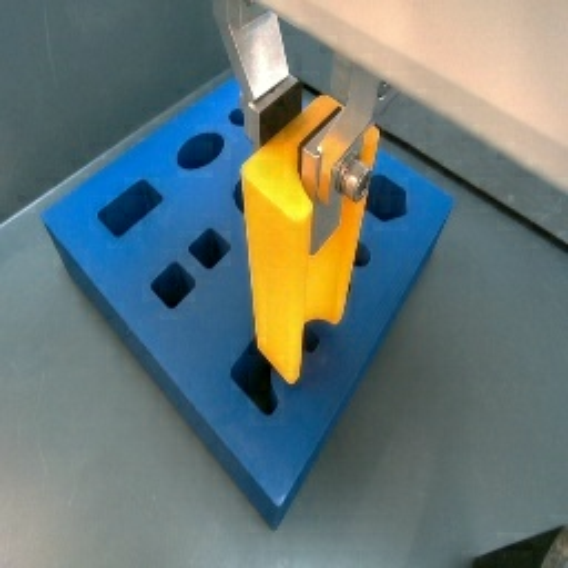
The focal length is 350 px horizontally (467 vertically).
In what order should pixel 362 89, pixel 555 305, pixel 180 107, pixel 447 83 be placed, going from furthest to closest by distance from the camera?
pixel 180 107, pixel 555 305, pixel 362 89, pixel 447 83

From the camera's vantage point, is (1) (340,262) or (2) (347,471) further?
(2) (347,471)

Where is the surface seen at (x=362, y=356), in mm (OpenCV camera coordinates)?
(52, 33, 211)

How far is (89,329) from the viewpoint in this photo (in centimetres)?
26.6

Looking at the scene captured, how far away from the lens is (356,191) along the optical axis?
0.110 m

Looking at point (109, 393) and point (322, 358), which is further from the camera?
point (109, 393)

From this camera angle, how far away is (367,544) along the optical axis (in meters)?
0.207

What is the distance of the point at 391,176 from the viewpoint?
0.960ft

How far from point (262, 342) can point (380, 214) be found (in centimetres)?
17.6

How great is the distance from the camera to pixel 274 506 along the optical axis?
0.174m

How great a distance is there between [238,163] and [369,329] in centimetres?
15.0

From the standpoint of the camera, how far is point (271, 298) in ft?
0.502

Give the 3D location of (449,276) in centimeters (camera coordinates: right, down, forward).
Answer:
(15.4, -0.5, 31.0)

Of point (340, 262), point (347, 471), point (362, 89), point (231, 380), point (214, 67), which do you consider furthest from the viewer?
point (214, 67)

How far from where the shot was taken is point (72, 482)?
21.5cm

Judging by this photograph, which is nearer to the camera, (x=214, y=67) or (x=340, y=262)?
(x=340, y=262)

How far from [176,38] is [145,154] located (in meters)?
0.163

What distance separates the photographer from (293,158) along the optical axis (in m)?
0.127

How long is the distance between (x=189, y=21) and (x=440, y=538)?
0.437 metres

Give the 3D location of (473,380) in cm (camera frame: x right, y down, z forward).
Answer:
(15.0, 5.6, 26.3)

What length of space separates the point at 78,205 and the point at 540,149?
0.905 ft

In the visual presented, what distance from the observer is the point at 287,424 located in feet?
0.619

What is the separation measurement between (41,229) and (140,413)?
0.177 m
